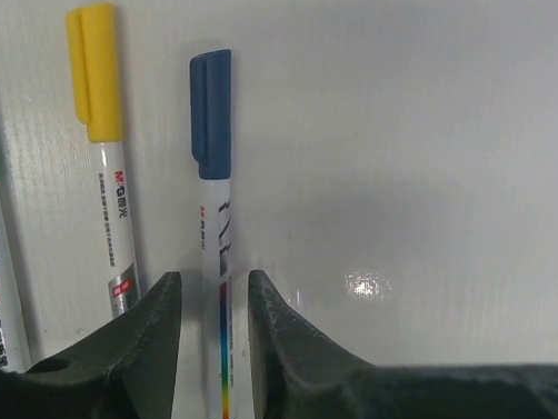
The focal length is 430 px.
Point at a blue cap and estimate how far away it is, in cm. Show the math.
Location: (209, 69)
Endpoints: (210, 52), (210, 179)
Size in the image = 179 - 52 = 127 px
True size: about 4.0 cm
Distance from the camera = focal length * true size / size in the image = 430 * 4.0 / 127 = 13.5 cm
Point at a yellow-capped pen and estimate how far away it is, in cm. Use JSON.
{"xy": [89, 25], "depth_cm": 12.5}
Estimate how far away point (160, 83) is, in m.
0.141
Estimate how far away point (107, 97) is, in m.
0.131
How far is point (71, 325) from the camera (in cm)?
15.2
